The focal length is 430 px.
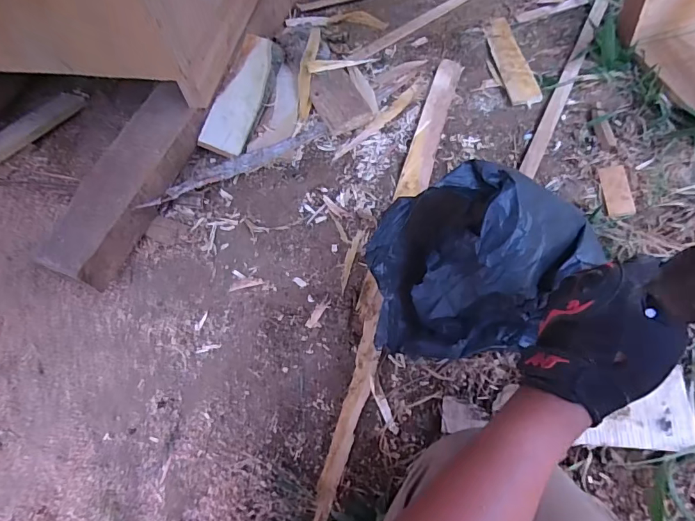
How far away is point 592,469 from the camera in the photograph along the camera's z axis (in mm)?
493

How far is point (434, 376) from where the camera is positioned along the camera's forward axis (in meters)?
0.583

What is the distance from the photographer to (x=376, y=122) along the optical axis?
82.0cm

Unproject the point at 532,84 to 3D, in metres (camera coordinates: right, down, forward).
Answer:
(0.349, -0.332, 0.809)

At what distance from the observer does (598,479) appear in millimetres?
490

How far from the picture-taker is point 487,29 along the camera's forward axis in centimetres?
92.0

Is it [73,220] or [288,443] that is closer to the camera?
[288,443]

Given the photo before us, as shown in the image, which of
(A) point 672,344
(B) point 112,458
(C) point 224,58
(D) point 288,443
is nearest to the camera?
(A) point 672,344

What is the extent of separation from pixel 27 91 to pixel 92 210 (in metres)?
0.472

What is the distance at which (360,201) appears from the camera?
733mm

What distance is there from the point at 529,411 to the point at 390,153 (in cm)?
57.4

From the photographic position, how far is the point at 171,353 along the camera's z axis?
69.2 cm

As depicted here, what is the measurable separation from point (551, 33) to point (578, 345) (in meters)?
0.824

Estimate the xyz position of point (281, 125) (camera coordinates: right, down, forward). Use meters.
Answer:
(-0.127, -0.258, 0.821)

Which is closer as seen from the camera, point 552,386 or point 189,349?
point 552,386

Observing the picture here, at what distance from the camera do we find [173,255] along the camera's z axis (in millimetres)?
741

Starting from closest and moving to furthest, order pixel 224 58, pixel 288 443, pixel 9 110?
pixel 288 443 → pixel 224 58 → pixel 9 110

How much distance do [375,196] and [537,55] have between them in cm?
46.3

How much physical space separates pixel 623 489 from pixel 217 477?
530mm

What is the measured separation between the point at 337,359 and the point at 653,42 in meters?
0.790

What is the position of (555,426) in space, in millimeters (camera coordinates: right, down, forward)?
(139, 111, 288)

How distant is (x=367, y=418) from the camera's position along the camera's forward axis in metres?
0.595
